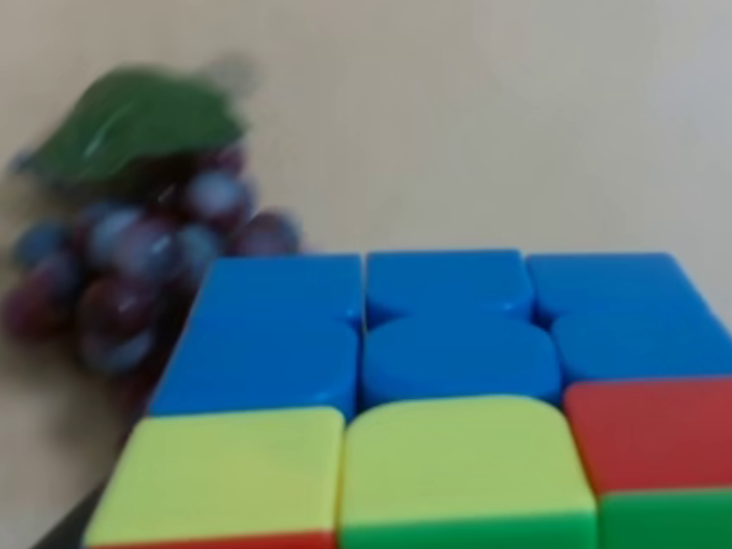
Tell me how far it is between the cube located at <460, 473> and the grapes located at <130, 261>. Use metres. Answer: About 0.243 metres apart.
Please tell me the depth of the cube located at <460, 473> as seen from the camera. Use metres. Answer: 0.078 metres from the camera.
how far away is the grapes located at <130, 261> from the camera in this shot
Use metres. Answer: Roughly 0.309 metres from the viewpoint.
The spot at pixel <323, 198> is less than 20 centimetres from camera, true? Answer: No.
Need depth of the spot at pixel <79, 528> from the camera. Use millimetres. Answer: Estimated at 82 millimetres.
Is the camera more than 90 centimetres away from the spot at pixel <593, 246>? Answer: No.
